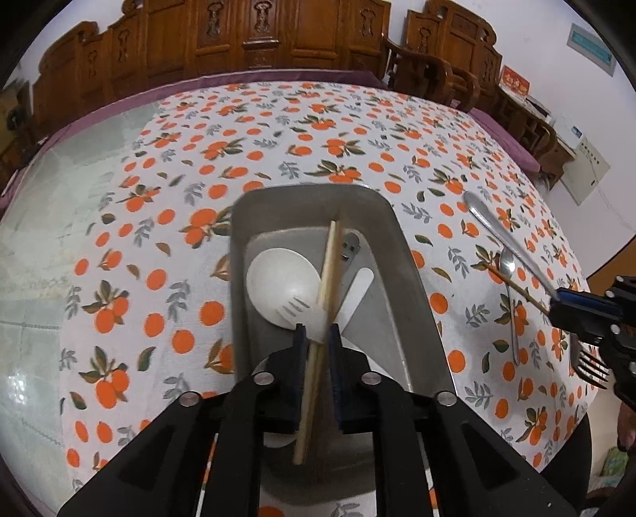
### which of the surface at 273,228 and the white spoon at 278,278 does the camera see from farther away
Answer in JSON.
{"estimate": "surface at 273,228"}

### So is the surface at 354,218 further from the camera than 33 centimetres, would you say? Answer in JSON.
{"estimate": false}

### which is deeper the white fork at 295,308 or the white flat handle at 358,286
Answer in JSON.
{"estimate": "white flat handle"}

### From the camera's point of view, is the chopsticks at 326,290 more than 10 centimetres away? Answer in JSON.
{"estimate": true}

